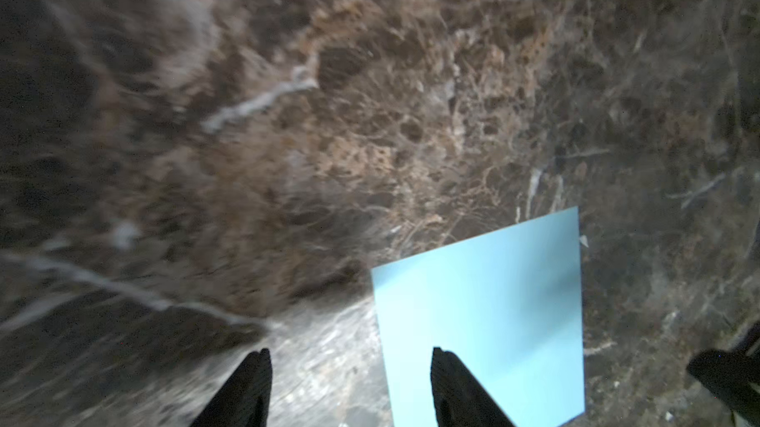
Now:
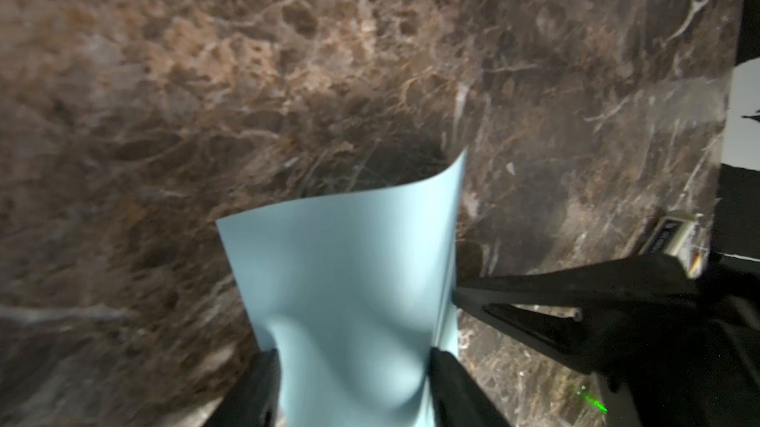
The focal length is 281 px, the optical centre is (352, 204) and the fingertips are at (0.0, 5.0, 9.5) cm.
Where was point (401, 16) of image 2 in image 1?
[484, 121]
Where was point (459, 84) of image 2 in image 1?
[533, 169]
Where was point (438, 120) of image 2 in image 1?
[513, 198]
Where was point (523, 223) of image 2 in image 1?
[598, 294]
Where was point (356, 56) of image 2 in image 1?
[448, 152]
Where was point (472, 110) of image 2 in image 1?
[544, 190]
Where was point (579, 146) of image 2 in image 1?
[663, 222]
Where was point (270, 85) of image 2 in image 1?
[388, 175]
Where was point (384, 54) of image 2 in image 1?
[470, 150]
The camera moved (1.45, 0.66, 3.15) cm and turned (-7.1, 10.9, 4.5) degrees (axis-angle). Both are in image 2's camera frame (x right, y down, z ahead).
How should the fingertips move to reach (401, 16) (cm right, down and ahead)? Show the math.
In image 1: (484, 121)
Lens distortion: small
With the camera's turn undone = (484, 121) rotated by (7.1, -10.9, -4.5) degrees = (420, 80)
Shift in y = 80 − 16 = 64 px
Pixels from centre = 80 − 204 = -124 px
Depth = (focal length × move down − pixels from centre × move ahead) / shift = (281 × 0.66 − (-124) × 3.15) / 64 = (185.46 − (-390.6)) / 64 = 576.06 / 64 = 9.0 cm
Right of the camera ≈ 1.5 cm
Down from the camera ≈ -5.6 cm
From the fingertips = (right, down, depth) − fingertips = (1.5, -5.6, 9.0) − (0.0, 5.0, 9.5) = (1.5, -10.6, -0.5) cm
Between the fingers? no
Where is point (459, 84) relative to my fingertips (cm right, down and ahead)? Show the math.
In image 1: (533, 169)
Lens distortion: small, but non-square pixels can throw off triangulation
Estimated depth ≈ 11.5 cm
Right of the camera ≈ 4.4 cm
Down from the camera ≈ -4.6 cm
From the fingertips = (right, down, depth) − fingertips = (4.4, -4.6, 11.5) − (0.0, 5.0, 9.5) = (4.4, -9.6, 2.0) cm
Between the fingers? no
